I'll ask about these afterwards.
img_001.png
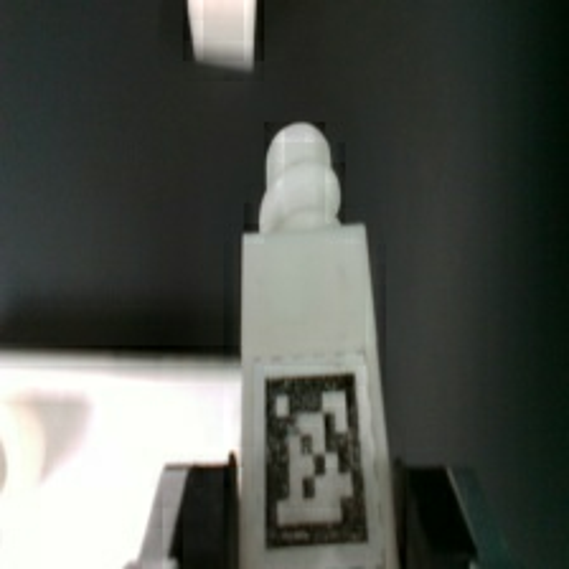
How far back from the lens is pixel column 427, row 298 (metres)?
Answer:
0.214 meters
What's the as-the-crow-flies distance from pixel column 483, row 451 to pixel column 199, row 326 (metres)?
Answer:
0.153 meters
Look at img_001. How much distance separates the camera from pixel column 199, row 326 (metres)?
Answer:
0.198 meters
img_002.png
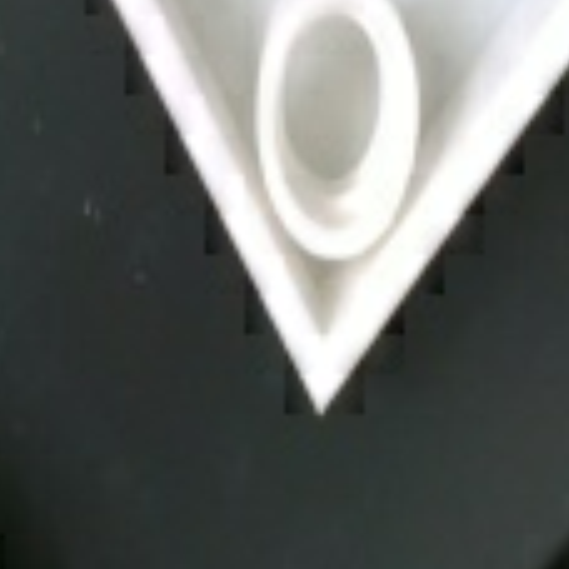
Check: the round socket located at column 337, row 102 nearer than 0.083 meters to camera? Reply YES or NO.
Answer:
NO
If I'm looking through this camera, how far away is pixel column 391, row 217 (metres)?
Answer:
0.160 meters
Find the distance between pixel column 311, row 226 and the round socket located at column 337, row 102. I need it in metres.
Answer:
0.028 meters
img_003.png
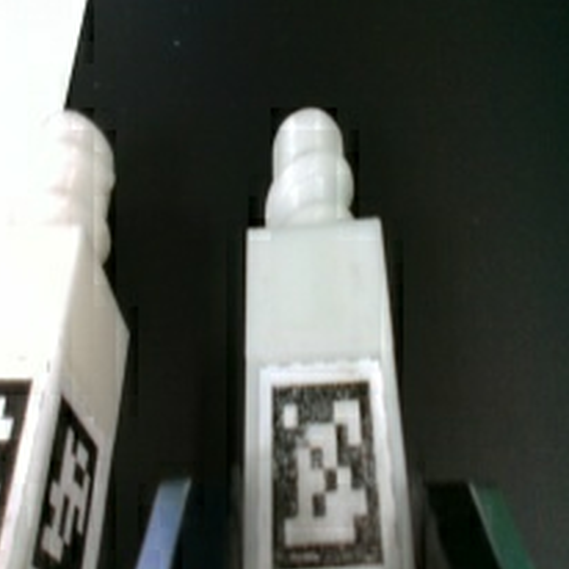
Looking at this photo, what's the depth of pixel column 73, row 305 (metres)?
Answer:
0.093 meters
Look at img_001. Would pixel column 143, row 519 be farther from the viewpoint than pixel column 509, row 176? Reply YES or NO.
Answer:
NO
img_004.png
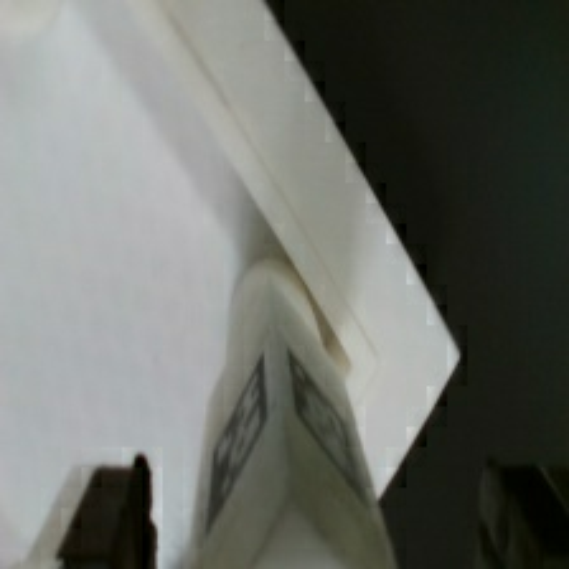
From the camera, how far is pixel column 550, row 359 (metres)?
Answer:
0.172 meters
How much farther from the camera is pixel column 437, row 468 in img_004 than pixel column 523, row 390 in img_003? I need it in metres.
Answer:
0.061 meters
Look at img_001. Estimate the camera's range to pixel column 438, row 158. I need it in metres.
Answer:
0.219 meters
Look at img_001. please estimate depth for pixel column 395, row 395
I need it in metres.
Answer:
0.209 meters
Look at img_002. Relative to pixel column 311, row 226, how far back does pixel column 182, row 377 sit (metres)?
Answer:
0.034 meters
